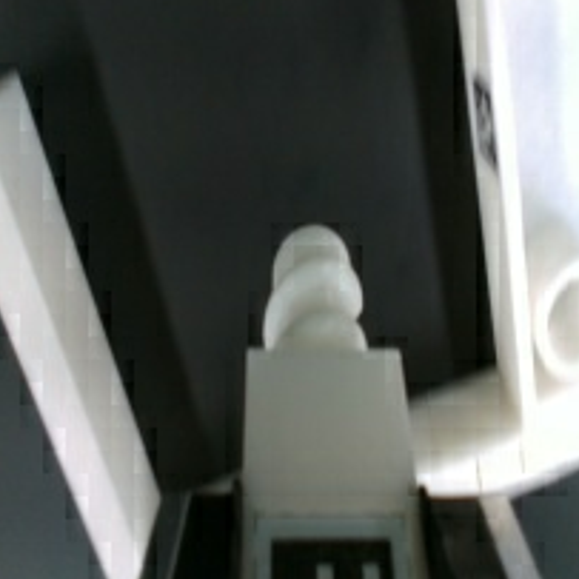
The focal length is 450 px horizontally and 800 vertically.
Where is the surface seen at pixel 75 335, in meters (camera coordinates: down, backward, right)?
(0.012, -0.212, -0.099)

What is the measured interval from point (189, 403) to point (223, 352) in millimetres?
27

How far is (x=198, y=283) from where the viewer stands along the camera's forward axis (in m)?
0.221

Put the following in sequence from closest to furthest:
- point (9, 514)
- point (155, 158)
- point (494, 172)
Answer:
point (494, 172) < point (155, 158) < point (9, 514)

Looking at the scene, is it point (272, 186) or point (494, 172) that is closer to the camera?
point (494, 172)

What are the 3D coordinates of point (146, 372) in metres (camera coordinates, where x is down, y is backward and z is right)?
(0.024, -0.235, -0.074)

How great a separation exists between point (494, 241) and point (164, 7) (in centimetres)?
15.1

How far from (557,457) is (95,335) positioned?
223 millimetres

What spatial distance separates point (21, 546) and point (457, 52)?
0.924 ft

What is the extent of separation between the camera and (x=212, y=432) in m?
0.245

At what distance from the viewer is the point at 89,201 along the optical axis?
0.692 ft

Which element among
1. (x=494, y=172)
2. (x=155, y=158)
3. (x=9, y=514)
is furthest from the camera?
(x=9, y=514)

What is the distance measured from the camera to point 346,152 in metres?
0.202

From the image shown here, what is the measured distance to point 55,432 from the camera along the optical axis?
21.1cm

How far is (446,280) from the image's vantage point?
21.7 cm

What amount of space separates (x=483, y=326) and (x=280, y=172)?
109 millimetres

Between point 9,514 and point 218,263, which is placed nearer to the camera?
point 218,263

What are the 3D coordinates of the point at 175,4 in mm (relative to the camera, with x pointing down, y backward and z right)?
(-66, -188, -47)

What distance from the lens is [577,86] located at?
189 millimetres

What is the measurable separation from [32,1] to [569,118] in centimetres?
22.8

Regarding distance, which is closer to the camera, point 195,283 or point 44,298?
point 44,298

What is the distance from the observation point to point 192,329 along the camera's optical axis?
0.228 m

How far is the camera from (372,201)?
207 mm
